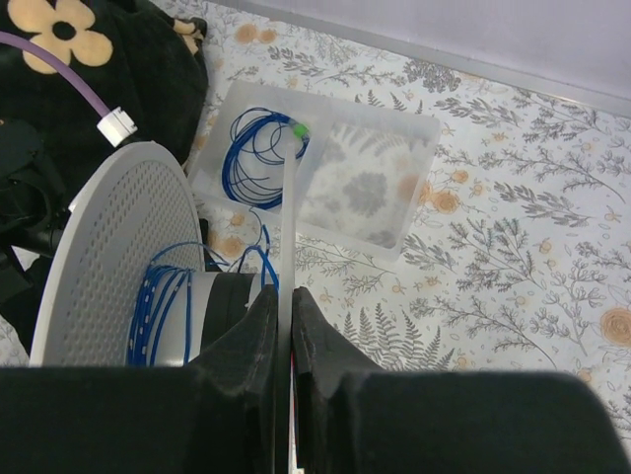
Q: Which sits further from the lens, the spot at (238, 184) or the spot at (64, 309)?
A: the spot at (238, 184)
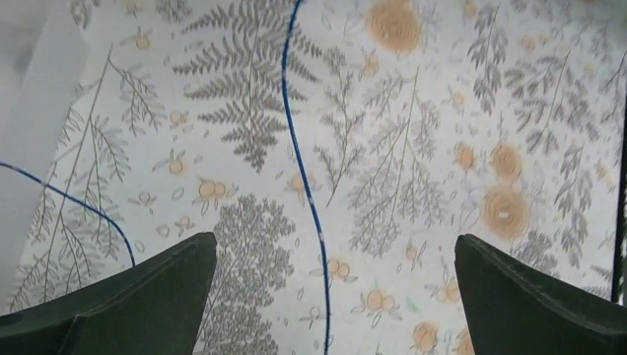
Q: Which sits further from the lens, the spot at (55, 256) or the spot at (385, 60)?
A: the spot at (385, 60)
